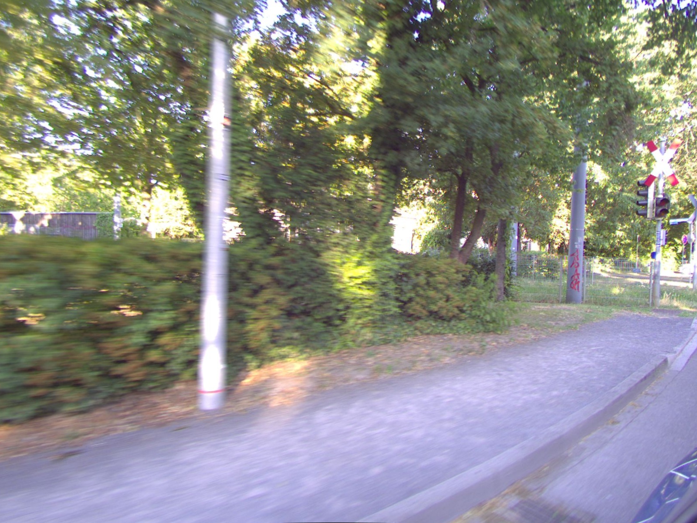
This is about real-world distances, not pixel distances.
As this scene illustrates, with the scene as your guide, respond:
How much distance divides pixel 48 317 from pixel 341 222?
10.5 ft

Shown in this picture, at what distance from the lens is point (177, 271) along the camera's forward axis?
3.67 m

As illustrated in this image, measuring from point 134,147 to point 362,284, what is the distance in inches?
201

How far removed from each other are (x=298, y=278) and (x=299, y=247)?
33 cm

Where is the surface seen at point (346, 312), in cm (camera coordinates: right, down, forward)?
(-3, 62, 553)

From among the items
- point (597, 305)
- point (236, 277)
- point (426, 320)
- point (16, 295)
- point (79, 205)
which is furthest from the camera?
point (79, 205)

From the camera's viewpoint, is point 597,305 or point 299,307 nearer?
point 299,307

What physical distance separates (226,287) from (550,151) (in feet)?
28.8

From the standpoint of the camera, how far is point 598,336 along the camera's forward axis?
7394 mm

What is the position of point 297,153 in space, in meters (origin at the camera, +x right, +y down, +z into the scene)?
(-0.64, -1.30, 5.39)

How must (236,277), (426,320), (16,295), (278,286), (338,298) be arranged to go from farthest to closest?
(426,320), (338,298), (278,286), (236,277), (16,295)

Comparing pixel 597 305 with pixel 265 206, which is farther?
pixel 597 305

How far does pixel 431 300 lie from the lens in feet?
21.5

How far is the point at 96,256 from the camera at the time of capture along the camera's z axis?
10.4 feet

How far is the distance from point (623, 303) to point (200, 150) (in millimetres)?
11478

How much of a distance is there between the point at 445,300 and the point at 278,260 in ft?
10.1

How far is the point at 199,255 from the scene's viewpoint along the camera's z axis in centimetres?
379

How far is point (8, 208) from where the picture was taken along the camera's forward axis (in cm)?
3085

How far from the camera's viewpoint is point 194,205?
16.4 ft

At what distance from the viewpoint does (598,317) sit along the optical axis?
9.18 m

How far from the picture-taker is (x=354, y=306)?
17.9 ft

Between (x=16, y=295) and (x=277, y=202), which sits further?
(x=277, y=202)

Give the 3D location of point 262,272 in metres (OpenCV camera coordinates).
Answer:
(-0.88, 0.10, 4.39)
